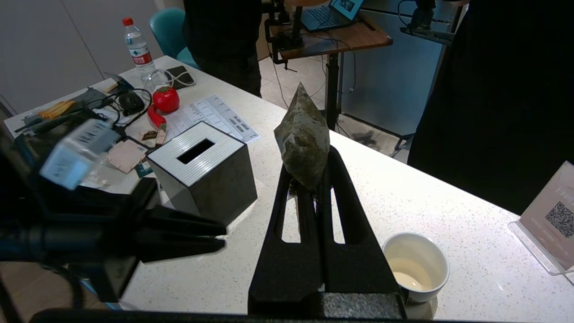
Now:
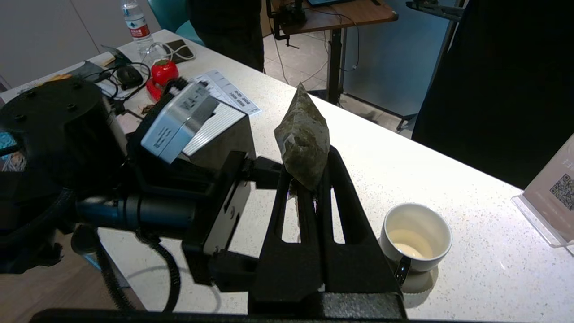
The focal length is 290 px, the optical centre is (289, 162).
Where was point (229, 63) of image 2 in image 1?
[228, 88]
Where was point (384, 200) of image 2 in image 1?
[382, 227]
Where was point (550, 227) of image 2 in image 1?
[547, 254]
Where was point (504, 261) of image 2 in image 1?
[503, 289]
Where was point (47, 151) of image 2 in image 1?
moved
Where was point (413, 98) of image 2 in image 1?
[410, 118]
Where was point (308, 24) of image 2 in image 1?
[305, 48]
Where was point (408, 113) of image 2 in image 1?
[406, 132]
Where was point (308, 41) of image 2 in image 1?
[306, 63]
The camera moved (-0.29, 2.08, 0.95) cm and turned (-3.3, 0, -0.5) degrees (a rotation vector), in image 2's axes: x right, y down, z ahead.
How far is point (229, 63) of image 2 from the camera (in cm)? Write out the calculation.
In image 1: (228, 88)
Lens distortion: small
Corrected for the turn = (228, 88) rotated by (3.3, 0, 0.5) degrees = (228, 69)
Parallax in y = 69 − 63 = 6 px, too small to triangulate
Depth ≈ 98.2 cm
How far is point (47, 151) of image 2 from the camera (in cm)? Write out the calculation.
In image 1: it moved, so can't triangulate
Depth ≈ 17.9 cm
